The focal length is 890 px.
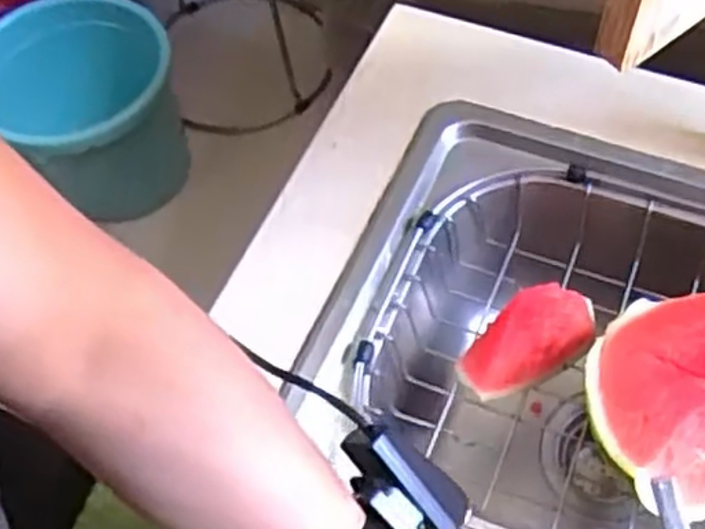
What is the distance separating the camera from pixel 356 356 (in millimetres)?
598

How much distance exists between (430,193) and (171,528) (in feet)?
1.083

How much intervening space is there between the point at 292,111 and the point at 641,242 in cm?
126.9

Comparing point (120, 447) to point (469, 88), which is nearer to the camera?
point (120, 447)

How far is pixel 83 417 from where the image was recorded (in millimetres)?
380

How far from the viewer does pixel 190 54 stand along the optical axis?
2.097 metres

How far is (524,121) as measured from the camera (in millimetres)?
682

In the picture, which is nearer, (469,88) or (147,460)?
(147,460)

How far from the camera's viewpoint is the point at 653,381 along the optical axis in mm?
537

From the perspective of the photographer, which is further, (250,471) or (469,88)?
(469,88)

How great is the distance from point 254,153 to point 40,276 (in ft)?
5.254

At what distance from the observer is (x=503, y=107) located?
2.278 feet

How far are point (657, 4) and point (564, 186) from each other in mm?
290

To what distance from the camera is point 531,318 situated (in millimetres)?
594

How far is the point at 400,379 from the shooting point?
64.6cm

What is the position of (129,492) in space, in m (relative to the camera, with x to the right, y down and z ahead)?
(-0.095, 0.100, 0.411)

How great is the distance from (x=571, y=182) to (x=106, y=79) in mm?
1317

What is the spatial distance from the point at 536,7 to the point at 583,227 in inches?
7.79

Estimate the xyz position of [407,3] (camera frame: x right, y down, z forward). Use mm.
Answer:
(50, -227, 770)

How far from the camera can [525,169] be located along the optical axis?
0.665m

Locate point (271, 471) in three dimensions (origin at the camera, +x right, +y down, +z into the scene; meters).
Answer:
(-0.034, 0.092, 0.405)
